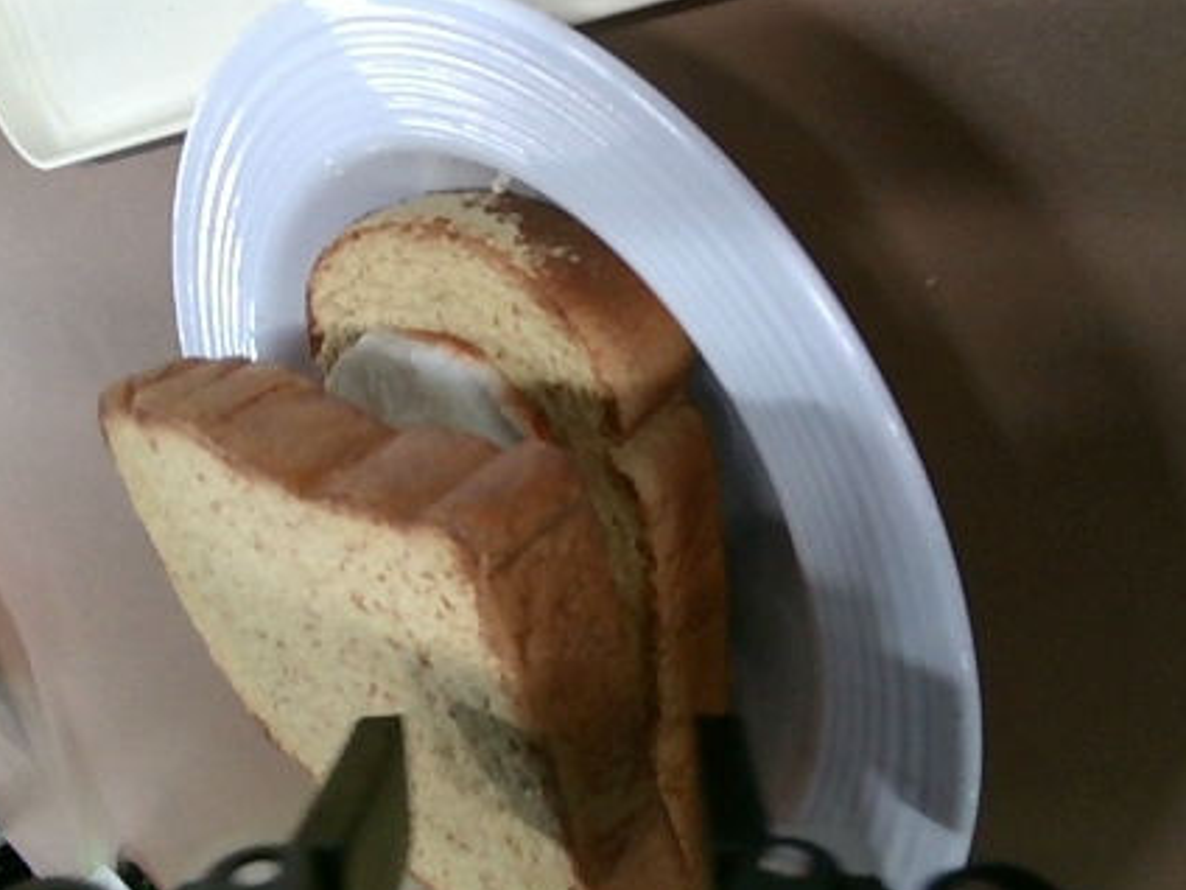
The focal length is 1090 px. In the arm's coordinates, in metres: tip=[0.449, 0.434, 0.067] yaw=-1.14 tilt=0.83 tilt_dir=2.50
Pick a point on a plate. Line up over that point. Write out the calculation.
Plate: at (837, 535)
Going straight down, the gripper lands at: (642, 693)
Error right in the picture ~ 0.025 m
Error up in the picture ~ 0.036 m
Picture right, in the arm's axes = (cos(yaw), sin(yaw)) = (cos(-1.14), sin(-1.14)) = (0.418, -0.909)
Picture up, in the arm's axes = (-sin(yaw), cos(yaw)) = (0.909, 0.418)
Move = error right * picture right + error up * picture up = 0.025 * (0.418, -0.909) + 0.036 * (0.909, 0.418) = (0.043, -0.008) m
New position = tip + move = (0.449, 0.434) + (0.043, -0.008) = (0.492, 0.426) m
Distance to move = sqrt(0.043**2 + (-0.008)**2) = 0.044 m
Lined up before the move (within 0.02 m)? 0.044 >= 0.02, so no
